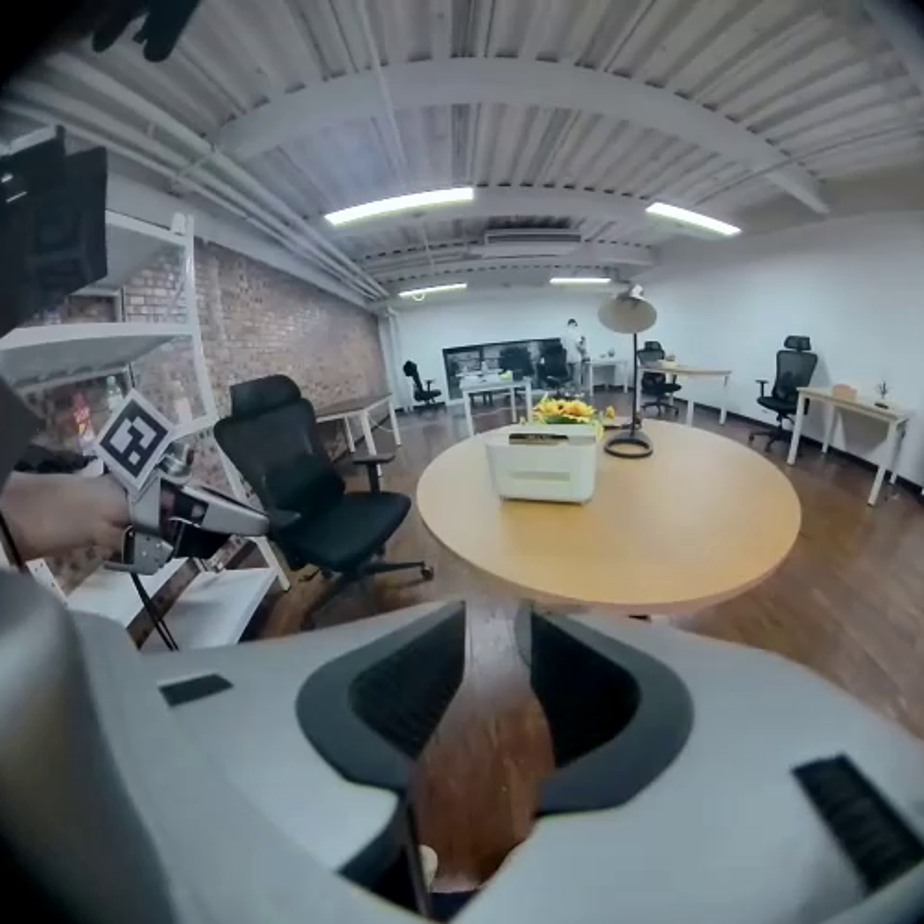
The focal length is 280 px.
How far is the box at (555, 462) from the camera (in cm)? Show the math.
Real size ≈ 19.9 cm
Endpoints: (489, 462), (596, 462)
Apparent size = 596 − 489 = 107 px
Depth = focal length × real size / apparent size = 280 × 19.9 / 107 = 52.1 cm
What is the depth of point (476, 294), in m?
5.25
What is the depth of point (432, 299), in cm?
524.5
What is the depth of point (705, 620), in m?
0.92
